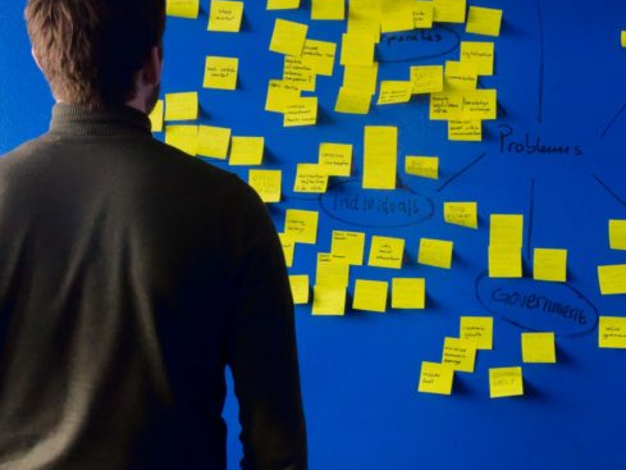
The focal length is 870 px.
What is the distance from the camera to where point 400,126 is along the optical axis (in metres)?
2.23

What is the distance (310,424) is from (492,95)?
98cm

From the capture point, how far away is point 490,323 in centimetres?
218

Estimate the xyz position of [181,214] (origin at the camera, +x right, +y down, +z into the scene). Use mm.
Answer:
(-164, -25, 1107)

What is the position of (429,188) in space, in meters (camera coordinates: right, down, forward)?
(0.30, -0.12, 2.21)

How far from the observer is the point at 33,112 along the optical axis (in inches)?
98.0

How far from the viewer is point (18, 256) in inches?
44.0

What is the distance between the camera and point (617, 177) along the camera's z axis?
2.09 m

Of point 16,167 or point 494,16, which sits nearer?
point 16,167

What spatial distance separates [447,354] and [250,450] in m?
1.08

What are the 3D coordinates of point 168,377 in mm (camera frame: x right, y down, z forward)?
(-181, 179, 1107)

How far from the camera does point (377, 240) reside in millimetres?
2243

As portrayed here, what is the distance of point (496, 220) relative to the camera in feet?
7.11

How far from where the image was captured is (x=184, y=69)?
2368mm

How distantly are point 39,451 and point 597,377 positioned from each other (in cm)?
144

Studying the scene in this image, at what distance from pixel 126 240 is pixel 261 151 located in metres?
1.25

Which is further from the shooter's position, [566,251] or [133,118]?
[566,251]

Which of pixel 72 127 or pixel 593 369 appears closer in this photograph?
pixel 72 127

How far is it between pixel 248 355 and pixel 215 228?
177 mm

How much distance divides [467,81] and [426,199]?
31 cm

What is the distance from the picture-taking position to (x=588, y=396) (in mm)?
2119
